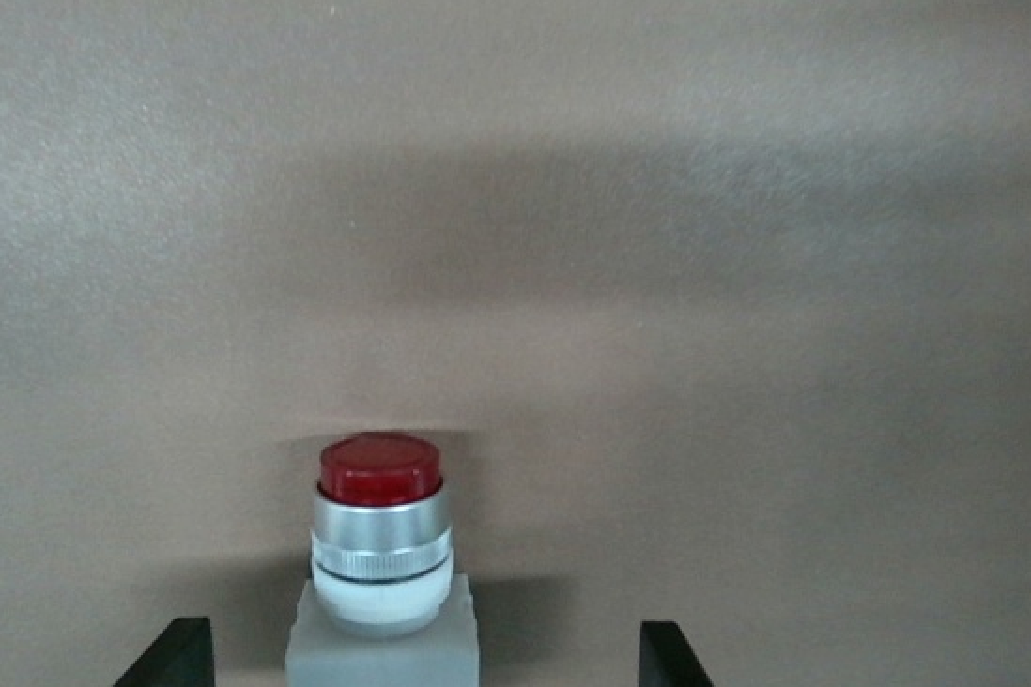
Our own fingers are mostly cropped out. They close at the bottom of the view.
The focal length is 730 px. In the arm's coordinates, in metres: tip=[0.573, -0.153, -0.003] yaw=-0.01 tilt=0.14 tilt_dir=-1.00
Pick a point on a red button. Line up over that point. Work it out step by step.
Red button: pixel (382, 633)
Where the gripper would land: (425, 661)
Gap right in the picture ≈ -0.008 m
Gap up in the picture ≈ 0.020 m
Picture right, in the arm's axes = (cos(yaw), sin(yaw)) = (cos(-0.01), sin(-0.01)) = (1.000, -0.010)
Picture up, in the arm's axes = (-sin(yaw), cos(yaw)) = (0.010, 1.000)
Move = gap right · picture right + gap up · picture up = -0.008 · (1.000, -0.010) + 0.020 · (0.010, 1.000) = (-0.008, 0.020) m
New position = tip + move = (0.573, -0.153) + (-0.008, 0.020) = (0.565, -0.133) m
Length of the move = √((-0.008)² + 0.020²) = 0.022 m
Lined up before moving (within 0.02 m)? 0.022 ≥ 0.02, so no
